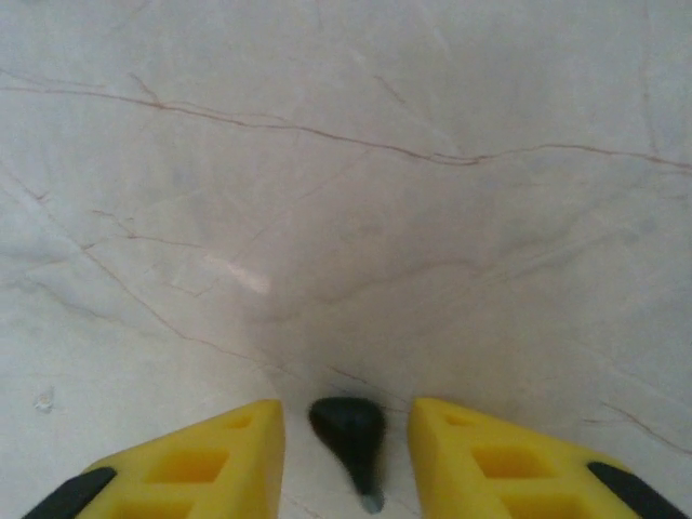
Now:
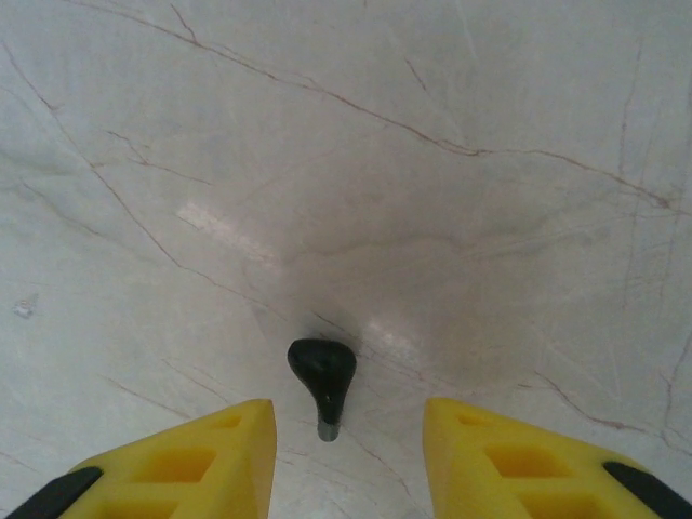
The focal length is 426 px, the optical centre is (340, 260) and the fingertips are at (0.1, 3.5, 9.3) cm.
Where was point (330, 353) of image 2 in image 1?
[353, 410]
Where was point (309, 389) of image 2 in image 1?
[339, 457]
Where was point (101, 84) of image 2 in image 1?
[78, 165]
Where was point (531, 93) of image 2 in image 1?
[524, 82]
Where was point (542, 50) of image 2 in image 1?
[526, 32]
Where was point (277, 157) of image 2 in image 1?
[261, 206]
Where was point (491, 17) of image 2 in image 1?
[461, 10]
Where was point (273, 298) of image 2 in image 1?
[284, 359]
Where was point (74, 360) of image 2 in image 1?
[98, 450]
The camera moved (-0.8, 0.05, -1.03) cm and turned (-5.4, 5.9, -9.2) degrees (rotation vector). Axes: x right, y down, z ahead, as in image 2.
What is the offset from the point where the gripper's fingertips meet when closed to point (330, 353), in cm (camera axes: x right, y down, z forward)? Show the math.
In image 1: (353, 410)
Lens distortion: small
Corrected for the turn = (353, 410) rotated by (5.4, -5.9, 9.2) degrees = (289, 364)
Parallax in x = 289 − 330 = -41 px
Pixels from centre = 289 − 340 = -51 px
Depth = (focal length × move right − pixels from centre × move ahead) / parallax = (426 × (-0.8) − (-51) × (-1.03)) / (-41) = (-340.8 − 52.53) / (-41) = -393.33 / (-41) = 9.6 cm
Right of the camera = (x − centre x) × depth / focal length = (330 − 340) × 9.6 / 426 = -0.2 cm
Down from the camera = (y − centre y) × depth / focal length = (353 − 260) × 9.6 / 426 = 2.1 cm
From the fingertips = (right, down, depth) − fingertips = (-0.2, 2.1, 9.6) − (0.1, 3.5, 9.3) = (-0.3, -1.4, 0.3) cm
Between the fingers? maybe
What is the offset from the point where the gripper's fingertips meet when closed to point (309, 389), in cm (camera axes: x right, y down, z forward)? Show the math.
In image 1: (339, 457)
Lens distortion: small
Corrected for the turn = (339, 457) rotated by (5.4, -5.9, 9.2) degrees = (268, 406)
Parallax in x = 268 − 309 = -41 px
Pixels from centre = 268 − 340 = -72 px
Depth = (focal length × move right − pixels from centre × move ahead) / parallax = (426 × (-0.8) − (-72) × (-1.03)) / (-41) = (-340.8 − 74.16) / (-41) = -414.96 / (-41) = 10.1 cm
Right of the camera = (x − centre x) × depth / focal length = (309 − 340) × 10.1 / 426 = -0.7 cm
Down from the camera = (y − centre y) × depth / focal length = (389 − 260) × 10.1 / 426 = 3.1 cm
From the fingertips = (right, down, depth) − fingertips = (-0.7, 3.1, 10.1) − (0.1, 3.5, 9.3) = (-0.8, -0.4, 0.8) cm
Between the fingers? maybe
